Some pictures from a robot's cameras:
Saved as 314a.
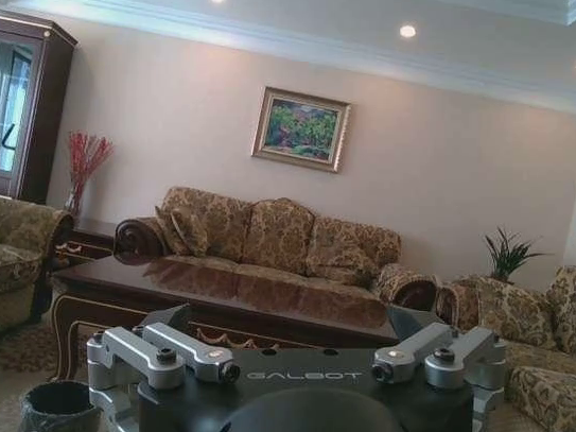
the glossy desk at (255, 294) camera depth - 6.6 ft
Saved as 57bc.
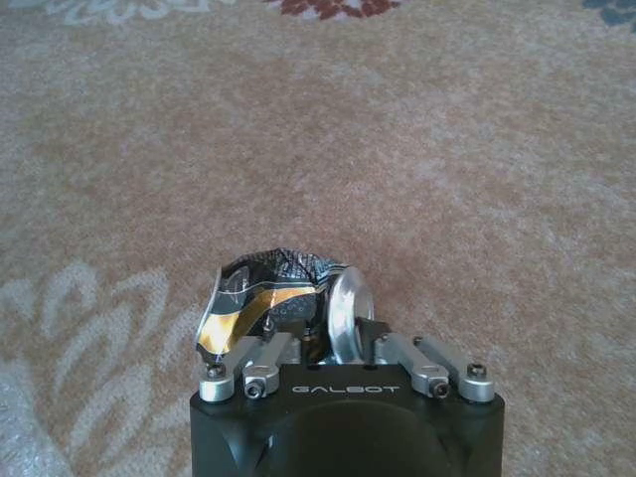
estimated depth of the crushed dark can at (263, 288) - 0.7 ft
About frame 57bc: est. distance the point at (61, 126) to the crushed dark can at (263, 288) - 1.0 ft
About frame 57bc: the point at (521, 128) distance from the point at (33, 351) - 1.3 ft
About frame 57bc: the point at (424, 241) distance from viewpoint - 0.9 ft
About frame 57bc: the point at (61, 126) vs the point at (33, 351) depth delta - 0.4 ft
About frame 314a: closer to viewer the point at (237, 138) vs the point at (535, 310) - The point at (535, 310)
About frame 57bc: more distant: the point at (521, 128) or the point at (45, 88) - The point at (45, 88)
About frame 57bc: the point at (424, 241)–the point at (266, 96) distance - 0.7 ft
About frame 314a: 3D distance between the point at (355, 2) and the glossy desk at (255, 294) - 7.6 ft
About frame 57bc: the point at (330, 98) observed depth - 1.2 ft
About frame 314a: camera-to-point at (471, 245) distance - 12.5 ft
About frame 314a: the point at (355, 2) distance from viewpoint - 10.1 ft
